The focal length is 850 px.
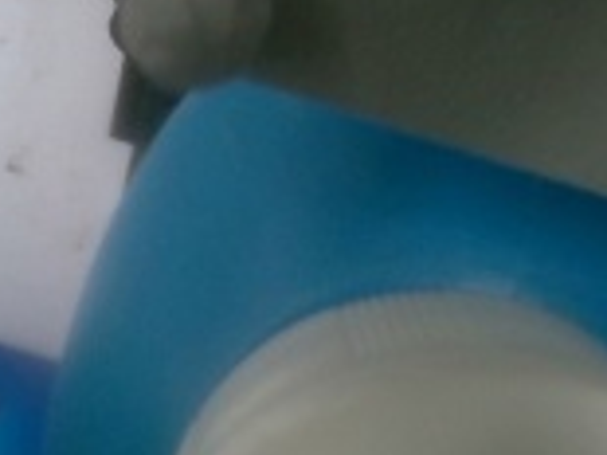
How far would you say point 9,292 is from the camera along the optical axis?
0.361m

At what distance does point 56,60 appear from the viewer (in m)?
0.338

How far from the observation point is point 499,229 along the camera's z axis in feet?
0.235

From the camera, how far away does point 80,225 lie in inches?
13.99

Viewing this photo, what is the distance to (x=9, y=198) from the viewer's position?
13.80 inches

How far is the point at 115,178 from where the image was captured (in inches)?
13.84

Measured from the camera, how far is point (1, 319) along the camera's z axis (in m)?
0.363

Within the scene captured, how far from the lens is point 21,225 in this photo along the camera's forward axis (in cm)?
35.4

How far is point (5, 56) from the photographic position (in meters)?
0.336
